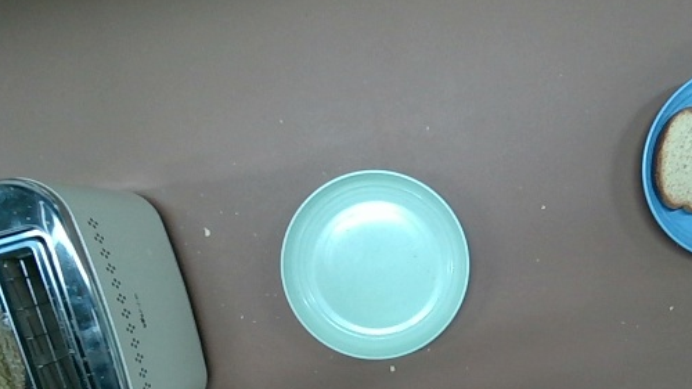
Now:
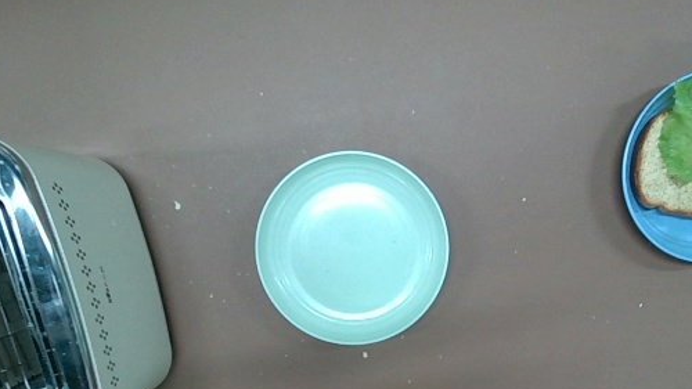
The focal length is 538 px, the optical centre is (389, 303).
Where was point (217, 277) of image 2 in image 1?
[247, 298]
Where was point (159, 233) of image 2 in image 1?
[191, 259]
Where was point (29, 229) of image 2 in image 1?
[68, 262]
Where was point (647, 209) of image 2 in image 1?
[671, 210]
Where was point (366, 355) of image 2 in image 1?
[393, 368]
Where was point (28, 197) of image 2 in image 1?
[66, 233]
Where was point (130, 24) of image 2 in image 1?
[158, 65]
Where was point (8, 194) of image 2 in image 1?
[49, 231]
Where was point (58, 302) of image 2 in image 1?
[96, 329]
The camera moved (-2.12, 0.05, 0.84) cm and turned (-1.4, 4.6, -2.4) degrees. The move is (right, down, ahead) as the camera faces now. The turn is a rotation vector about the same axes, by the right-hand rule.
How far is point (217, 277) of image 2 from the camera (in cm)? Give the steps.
Same point in image 1: (247, 298)
Lens distortion: small
With the camera's turn undone = (247, 298) rotated by (1.4, -4.6, 2.4) degrees = (200, 278)
Disparity in x = 200 − 217 = -17 px
Pixels from centre = 200 − 389 = -189 px
Depth = (focal length × move right − pixels from centre × move ahead) ÷ disparity = (538 × (-2.12) − (-189) × 0.84) ÷ (-17) = (-1140.56 − (-158.76)) ÷ (-17) = -981.8 ÷ (-17) = 57.8 cm
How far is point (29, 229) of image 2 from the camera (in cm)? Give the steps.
Same point in image 1: (68, 262)
Lens distortion: small
With the camera's turn undone = (68, 262) rotated by (1.4, -4.6, 2.4) degrees = (8, 231)
Disparity in x = 8 − 29 = -21 px
Pixels from centre = 8 − 389 = -381 px
Depth = (focal length × move right − pixels from centre × move ahead) ÷ disparity = (538 × (-2.12) − (-381) × 0.84) ÷ (-21) = (-1140.56 − (-320.04)) ÷ (-21) = -820.52 ÷ (-21) = 39.1 cm
